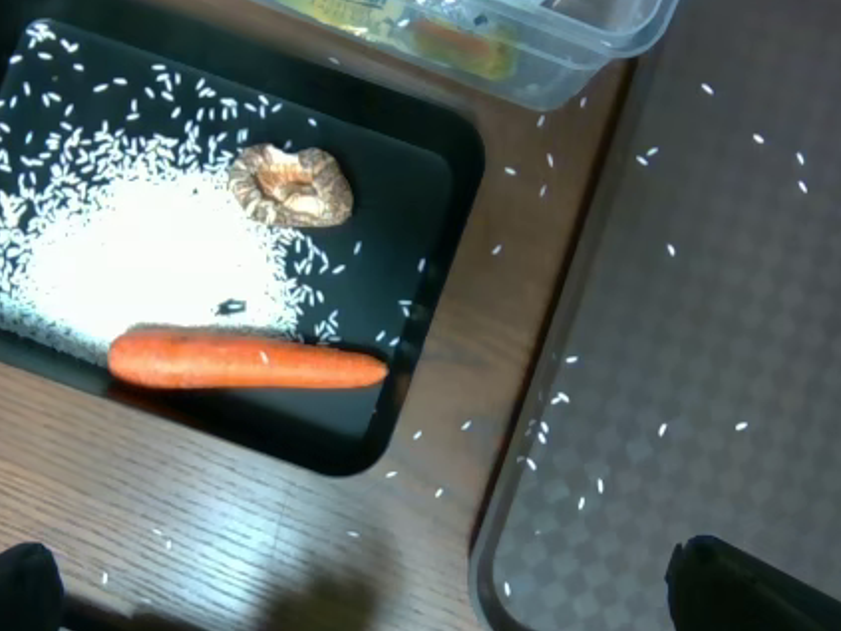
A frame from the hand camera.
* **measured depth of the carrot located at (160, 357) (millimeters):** 319
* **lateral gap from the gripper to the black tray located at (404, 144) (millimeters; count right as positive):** +20
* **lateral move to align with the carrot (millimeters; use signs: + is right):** -102
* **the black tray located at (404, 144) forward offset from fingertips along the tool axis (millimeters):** 291
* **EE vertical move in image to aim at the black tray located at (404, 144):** up
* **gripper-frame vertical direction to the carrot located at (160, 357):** down
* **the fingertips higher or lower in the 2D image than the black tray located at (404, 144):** lower
